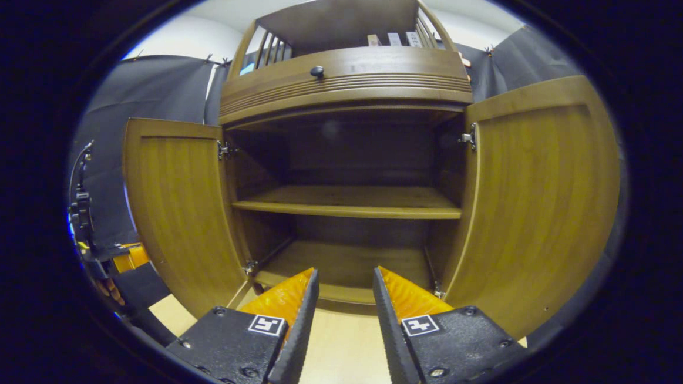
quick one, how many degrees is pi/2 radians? Pi/2 radians is 90 degrees.
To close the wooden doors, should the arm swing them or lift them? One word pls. Swing
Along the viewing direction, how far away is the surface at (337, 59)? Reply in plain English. The camera is 288 mm from the surface at (337, 59).
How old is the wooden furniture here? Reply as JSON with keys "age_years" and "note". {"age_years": null, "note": "can't tell the age from a photo"}
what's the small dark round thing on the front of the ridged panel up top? It's a knob for pulling the panel open.
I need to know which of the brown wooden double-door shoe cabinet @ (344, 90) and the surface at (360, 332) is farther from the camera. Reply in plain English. The surface at (360, 332).
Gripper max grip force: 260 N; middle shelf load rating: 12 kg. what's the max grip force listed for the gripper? The gripper's max grip force is listed as 260 N.
